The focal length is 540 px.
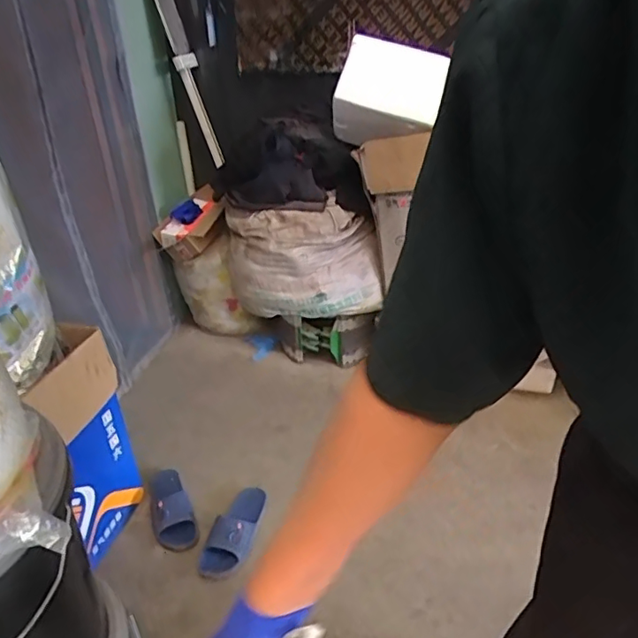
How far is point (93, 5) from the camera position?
131.6 centimetres

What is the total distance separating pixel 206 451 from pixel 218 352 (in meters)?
0.474

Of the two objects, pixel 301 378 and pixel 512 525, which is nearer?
pixel 512 525

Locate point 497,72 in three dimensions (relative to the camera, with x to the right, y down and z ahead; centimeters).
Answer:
(6.9, -9.6, 21.1)

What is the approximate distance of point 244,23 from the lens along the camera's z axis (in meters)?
1.631

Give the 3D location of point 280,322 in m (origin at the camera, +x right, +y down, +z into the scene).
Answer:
(-0.138, 0.014, 1.954)

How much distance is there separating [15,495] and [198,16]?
1620 millimetres

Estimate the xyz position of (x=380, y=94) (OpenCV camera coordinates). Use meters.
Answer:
(0.172, -0.631, 1.524)

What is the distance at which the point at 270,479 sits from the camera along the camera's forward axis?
148.1 cm

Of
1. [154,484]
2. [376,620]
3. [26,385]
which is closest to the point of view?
[26,385]

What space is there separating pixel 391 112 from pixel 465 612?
4.294 feet

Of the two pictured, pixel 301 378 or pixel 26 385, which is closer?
pixel 26 385

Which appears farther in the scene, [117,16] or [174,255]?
[174,255]

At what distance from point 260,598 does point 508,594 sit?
1.000m

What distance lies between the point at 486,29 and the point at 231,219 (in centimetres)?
152.5

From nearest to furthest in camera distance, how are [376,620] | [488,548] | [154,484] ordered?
[376,620]
[488,548]
[154,484]

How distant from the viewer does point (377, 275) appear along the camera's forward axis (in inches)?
67.47

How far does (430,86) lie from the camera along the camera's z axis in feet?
5.246

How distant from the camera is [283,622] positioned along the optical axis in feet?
1.472

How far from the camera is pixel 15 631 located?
1.829 feet

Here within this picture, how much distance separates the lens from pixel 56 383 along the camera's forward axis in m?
1.027

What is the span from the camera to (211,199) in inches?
71.25

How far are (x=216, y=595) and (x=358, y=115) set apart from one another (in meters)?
1.262
